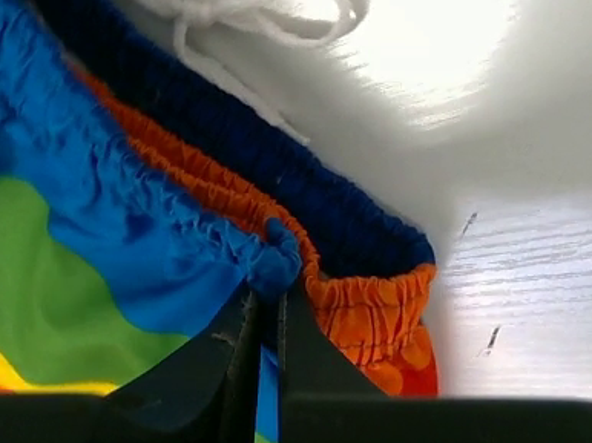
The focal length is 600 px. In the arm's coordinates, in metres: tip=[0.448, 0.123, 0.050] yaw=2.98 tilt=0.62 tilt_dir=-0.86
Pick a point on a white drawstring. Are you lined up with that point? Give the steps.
White drawstring: at (236, 3)
Going straight down, the gripper lands at: (332, 231)
Offset right in the picture ≈ -0.026 m
Offset up in the picture ≈ 0.063 m
Picture right, in the arm's axes = (cos(yaw), sin(yaw)) = (cos(2.98), sin(2.98)) = (-0.987, 0.161)
Picture up, in the arm's axes = (-sin(yaw), cos(yaw)) = (-0.161, -0.987)
Move = offset right · picture right + offset up · picture up = -0.026 · (-0.987, 0.161) + 0.063 · (-0.161, -0.987) = (0.016, -0.066) m
New position = tip + move = (0.448, 0.123) + (0.016, -0.066) = (0.464, 0.057) m
Distance to move = √(0.016² + (-0.066)²) = 0.068 m
Lined up (within 0.02 m)? 0.068 ≥ 0.02, so no
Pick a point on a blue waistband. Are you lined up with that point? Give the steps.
Blue waistband: at (98, 172)
Going straight down, the gripper lands at: (332, 231)
Offset right in the picture ≈ -0.042 m
Offset up in the picture ≈ 0.028 m
Picture right, in the arm's axes = (cos(yaw), sin(yaw)) = (cos(2.98), sin(2.98)) = (-0.987, 0.161)
Picture up, in the arm's axes = (-sin(yaw), cos(yaw)) = (-0.161, -0.987)
Move = offset right · picture right + offset up · picture up = -0.042 · (-0.987, 0.161) + 0.028 · (-0.161, -0.987) = (0.037, -0.034) m
New position = tip + move = (0.448, 0.123) + (0.037, -0.034) = (0.485, 0.089) m
Distance to move = √(0.037² + (-0.034)²) = 0.050 m
Lined up (within 0.02 m)? 0.050 ≥ 0.02, so no
